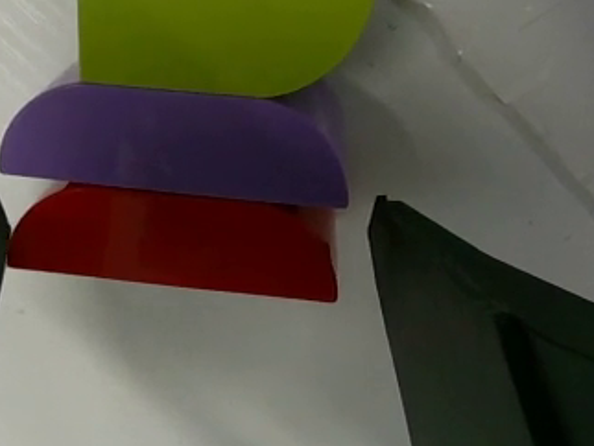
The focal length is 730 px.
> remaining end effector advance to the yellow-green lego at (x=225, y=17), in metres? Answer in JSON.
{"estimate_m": 0.008}
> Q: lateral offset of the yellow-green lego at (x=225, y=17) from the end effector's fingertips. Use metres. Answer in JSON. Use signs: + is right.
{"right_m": 0.008}
